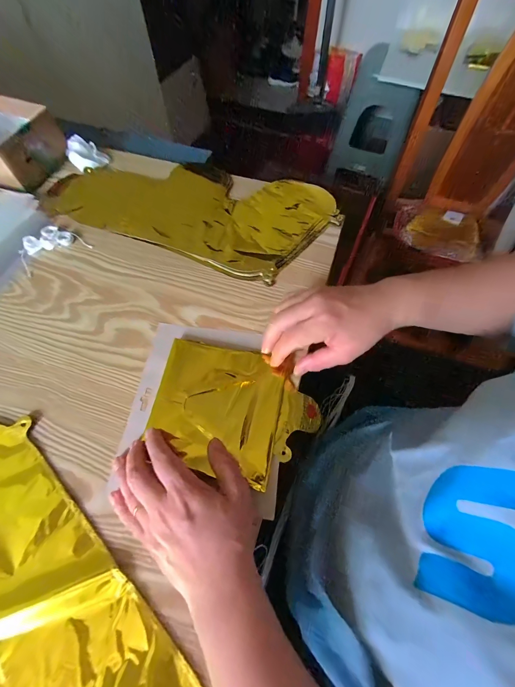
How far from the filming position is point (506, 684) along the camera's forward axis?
12.2cm

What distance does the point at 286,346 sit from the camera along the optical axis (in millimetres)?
279

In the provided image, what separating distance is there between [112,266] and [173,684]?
17.23 inches

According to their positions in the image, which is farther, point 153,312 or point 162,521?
point 153,312

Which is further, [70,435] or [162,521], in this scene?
[70,435]

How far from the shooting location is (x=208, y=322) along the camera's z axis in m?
0.359

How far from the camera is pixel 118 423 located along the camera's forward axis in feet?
1.000

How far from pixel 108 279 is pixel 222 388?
0.231m

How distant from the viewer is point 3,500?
0.270 meters

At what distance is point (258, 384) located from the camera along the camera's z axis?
12.34 inches

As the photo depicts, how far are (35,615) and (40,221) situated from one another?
1.563 ft

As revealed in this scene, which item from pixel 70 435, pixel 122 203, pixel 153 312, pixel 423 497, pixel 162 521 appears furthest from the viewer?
pixel 122 203

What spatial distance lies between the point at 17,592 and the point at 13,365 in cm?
22.5

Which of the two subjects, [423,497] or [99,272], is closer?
[423,497]

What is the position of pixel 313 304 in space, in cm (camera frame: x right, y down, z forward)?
(5.3, -3.7, 26.7)

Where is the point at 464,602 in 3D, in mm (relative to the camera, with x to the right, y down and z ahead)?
(108, 135, 147)

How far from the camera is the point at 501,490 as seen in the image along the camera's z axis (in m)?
0.159

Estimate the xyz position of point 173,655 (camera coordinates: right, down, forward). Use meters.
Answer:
(-0.066, 0.246, 0.223)

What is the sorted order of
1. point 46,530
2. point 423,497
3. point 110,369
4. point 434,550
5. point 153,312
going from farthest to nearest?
point 153,312
point 110,369
point 46,530
point 423,497
point 434,550

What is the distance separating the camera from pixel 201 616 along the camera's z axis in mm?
202

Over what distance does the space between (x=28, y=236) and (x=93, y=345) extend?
0.704 feet

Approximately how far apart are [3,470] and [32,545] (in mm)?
79

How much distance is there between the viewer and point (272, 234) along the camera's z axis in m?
0.417
